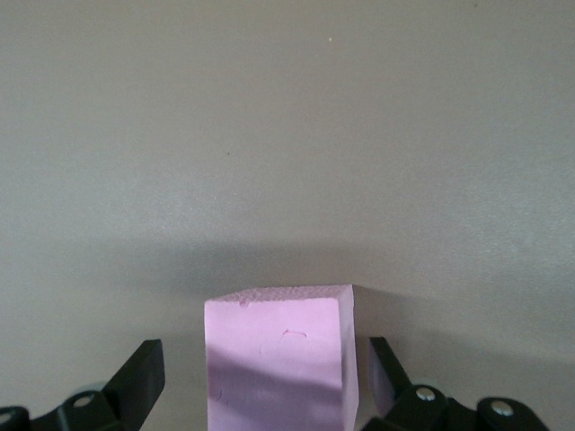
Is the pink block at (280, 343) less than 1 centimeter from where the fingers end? no
